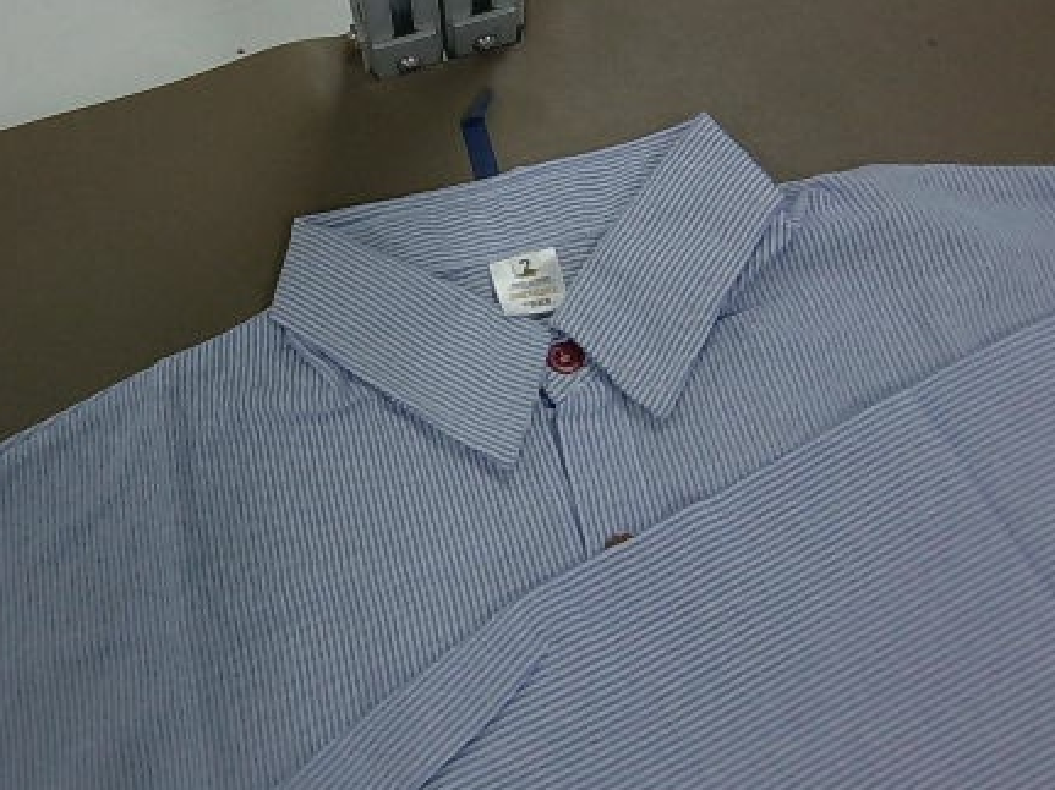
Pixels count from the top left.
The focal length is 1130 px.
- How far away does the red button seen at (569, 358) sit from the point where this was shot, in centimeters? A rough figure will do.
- 41 cm
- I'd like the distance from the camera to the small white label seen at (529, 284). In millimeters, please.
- 422 mm
